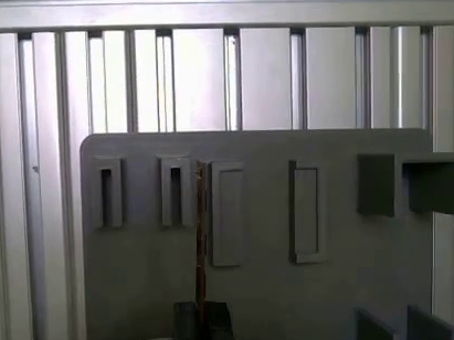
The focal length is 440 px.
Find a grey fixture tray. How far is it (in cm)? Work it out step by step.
Position in the image: (320, 218)
Endpoints: (85, 256), (431, 256)
Size in the image = 431 - 85 = 346 px
Actual size ≈ 20.5 cm
Distance from the camera = focal length · actual size / size in the image = 440 · 20.5 / 346 = 26.1 cm
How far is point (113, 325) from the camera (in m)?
0.25
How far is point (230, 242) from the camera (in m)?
0.24
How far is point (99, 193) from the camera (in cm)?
23.2
